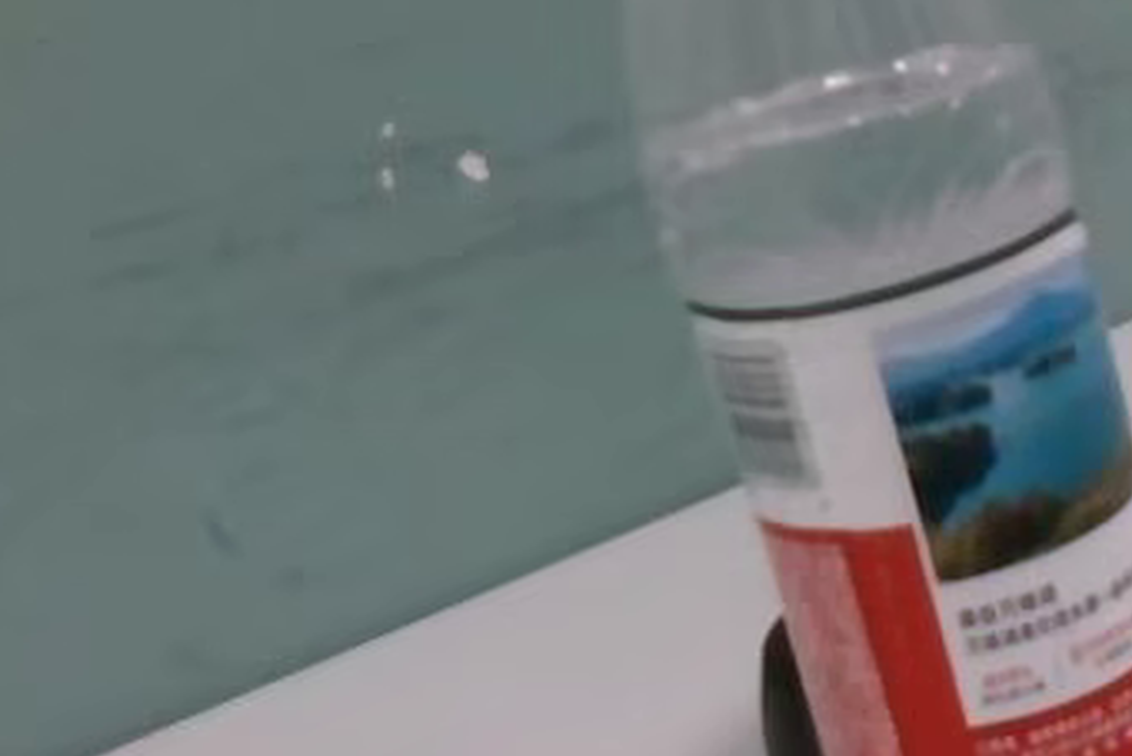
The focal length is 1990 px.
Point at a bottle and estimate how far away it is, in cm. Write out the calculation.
Location: (853, 134)
Edge pixels: (704, 351), (1085, 242)
Span in the image = √((1085 - 704)² + (351 - 242)²) = 396 px
Actual span ≈ 6.0 cm
Depth = focal length · actual span / span in the image = 1990 · 6.0 / 396 = 30.2 cm
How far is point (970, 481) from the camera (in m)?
0.301
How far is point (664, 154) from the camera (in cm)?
31.1
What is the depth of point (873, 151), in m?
0.289
